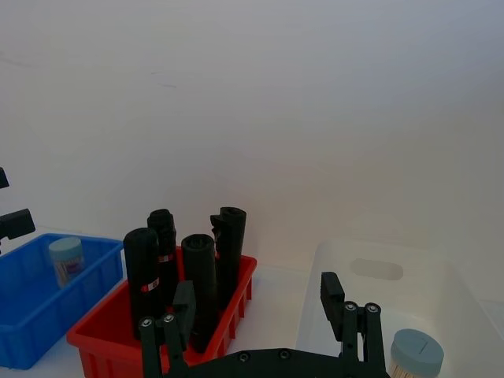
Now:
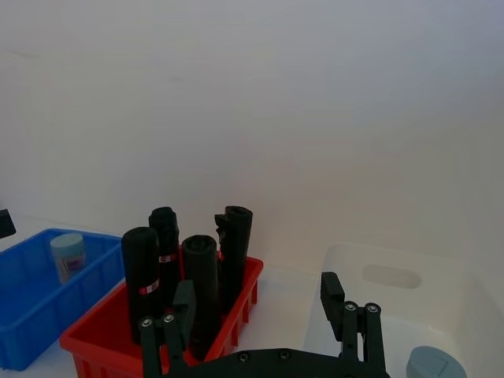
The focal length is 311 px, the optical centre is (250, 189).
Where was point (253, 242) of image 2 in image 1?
[246, 241]
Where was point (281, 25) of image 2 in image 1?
[269, 36]
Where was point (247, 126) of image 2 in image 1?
[239, 131]
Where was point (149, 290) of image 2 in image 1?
[150, 288]
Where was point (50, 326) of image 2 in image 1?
[53, 326]
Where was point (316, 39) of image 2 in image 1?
[302, 49]
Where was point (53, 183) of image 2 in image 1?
[47, 189]
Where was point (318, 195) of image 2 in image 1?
[307, 195]
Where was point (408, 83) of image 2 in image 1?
[388, 89]
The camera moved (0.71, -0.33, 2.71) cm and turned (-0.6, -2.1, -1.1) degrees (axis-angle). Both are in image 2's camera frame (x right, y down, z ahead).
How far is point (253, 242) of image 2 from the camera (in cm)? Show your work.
In image 1: (246, 241)
Lens distortion: small
Without the rotation = (246, 241) rotated by (0.6, 2.1, 1.1) degrees = (256, 238)
Parallax in y = 238 - 242 = -4 px, too small to triangulate
Estimated depth ≈ 62.9 cm
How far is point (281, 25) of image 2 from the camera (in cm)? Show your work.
In image 1: (269, 36)
Lens distortion: small
Without the rotation = (269, 36) rotated by (0.6, 2.1, 1.1) degrees = (284, 32)
Parallax in y = 32 - 25 = 7 px, too small to triangulate
Estimated depth ≈ 47.7 cm
